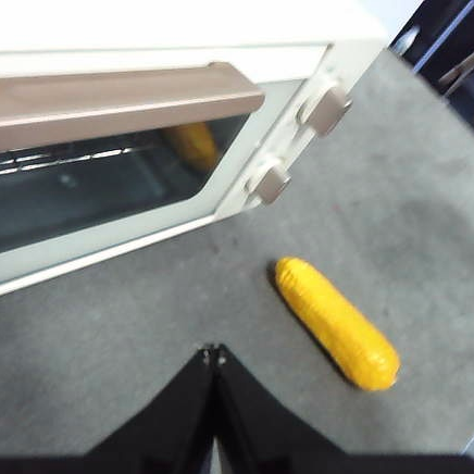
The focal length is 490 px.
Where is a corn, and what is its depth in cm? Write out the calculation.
Position in the image: (337, 321)
Endpoints: (278, 259), (391, 386)
Apparent size = √((391 - 278)² + (386 - 259)²) = 170 px
Actual size ≈ 13.6 cm
Distance from the camera = focal length · actual size / apparent size = 490 · 13.6 / 170 = 39.2 cm
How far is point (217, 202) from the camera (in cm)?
38.9
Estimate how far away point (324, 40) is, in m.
0.27
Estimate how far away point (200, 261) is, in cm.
41.9
